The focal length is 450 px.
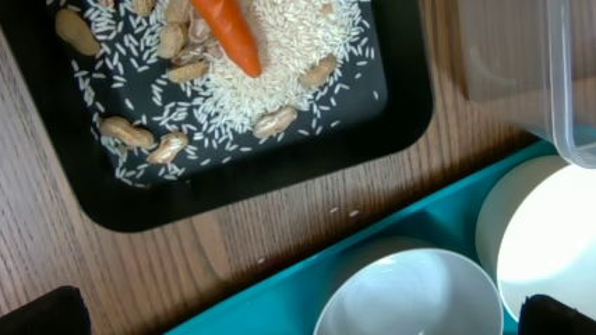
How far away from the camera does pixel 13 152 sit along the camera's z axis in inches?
9.69

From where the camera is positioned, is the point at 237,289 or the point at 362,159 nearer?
the point at 362,159

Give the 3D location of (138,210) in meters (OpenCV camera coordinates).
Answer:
(-0.085, 0.023, 0.246)

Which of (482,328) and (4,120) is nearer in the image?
(4,120)

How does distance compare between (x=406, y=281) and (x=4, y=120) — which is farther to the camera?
(x=406, y=281)

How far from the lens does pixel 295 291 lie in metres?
0.300

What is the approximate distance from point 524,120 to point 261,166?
14.1 centimetres

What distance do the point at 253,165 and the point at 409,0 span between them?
0.402 ft

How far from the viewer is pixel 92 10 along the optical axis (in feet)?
0.750

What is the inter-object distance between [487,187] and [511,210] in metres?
0.038

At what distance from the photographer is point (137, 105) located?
247mm

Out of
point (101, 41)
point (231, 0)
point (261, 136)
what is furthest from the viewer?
point (261, 136)

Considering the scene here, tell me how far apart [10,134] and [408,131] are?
215 mm

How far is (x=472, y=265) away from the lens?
263 millimetres

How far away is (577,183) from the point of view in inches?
11.91

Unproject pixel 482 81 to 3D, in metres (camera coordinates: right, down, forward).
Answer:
(0.106, -0.050, 0.258)

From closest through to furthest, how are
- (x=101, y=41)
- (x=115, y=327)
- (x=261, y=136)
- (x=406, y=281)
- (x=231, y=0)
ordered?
(x=231, y=0) < (x=101, y=41) < (x=261, y=136) < (x=115, y=327) < (x=406, y=281)

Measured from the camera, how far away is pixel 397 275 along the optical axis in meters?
0.306

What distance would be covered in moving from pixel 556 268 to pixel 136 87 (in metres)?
0.307

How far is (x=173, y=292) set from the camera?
0.945 ft

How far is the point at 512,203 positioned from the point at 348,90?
0.117 meters

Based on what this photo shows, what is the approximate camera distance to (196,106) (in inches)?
9.93

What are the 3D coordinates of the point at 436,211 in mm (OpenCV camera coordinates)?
(91, 29, 299)
